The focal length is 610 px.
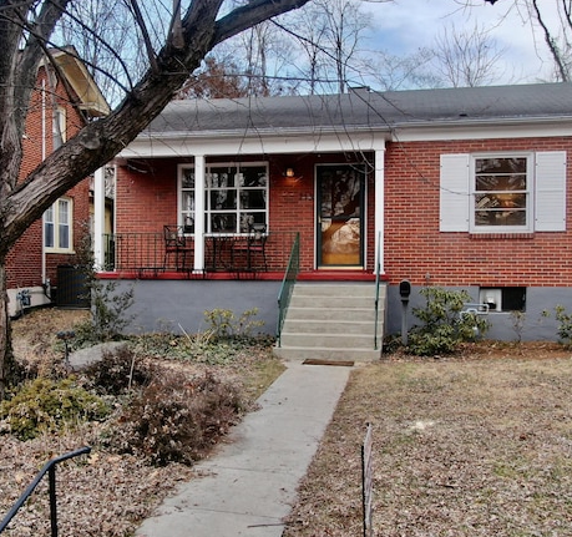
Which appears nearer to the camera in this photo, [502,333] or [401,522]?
[401,522]

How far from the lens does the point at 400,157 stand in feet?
37.3

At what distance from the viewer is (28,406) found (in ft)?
16.2

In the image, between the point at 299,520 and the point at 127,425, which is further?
the point at 127,425

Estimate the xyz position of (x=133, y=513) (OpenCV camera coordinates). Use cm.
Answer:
(-92, 148, 360)

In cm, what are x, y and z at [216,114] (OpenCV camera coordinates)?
(-144, -317, 1250)

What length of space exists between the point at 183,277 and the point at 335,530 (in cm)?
797

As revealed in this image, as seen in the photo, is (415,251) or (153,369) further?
(415,251)

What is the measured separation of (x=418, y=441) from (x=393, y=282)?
6288mm

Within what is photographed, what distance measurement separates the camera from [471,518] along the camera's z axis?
365 centimetres

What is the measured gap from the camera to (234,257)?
40.5 feet

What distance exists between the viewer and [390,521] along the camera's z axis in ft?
11.9

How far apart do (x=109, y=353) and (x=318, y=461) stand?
3.02 m

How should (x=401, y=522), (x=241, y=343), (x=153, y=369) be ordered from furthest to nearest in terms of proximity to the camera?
(x=241, y=343) > (x=153, y=369) > (x=401, y=522)

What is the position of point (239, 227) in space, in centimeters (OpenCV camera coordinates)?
(-95, -84, 1247)

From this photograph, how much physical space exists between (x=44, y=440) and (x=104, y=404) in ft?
2.77

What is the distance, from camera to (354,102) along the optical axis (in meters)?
12.8

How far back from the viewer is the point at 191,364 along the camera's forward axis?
27.9 ft

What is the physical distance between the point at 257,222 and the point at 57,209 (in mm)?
7419

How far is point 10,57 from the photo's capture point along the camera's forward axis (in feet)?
18.4

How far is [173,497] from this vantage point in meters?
3.89

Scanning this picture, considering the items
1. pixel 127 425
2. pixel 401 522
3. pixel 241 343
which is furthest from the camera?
pixel 241 343

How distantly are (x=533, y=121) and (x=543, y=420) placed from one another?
6610 mm
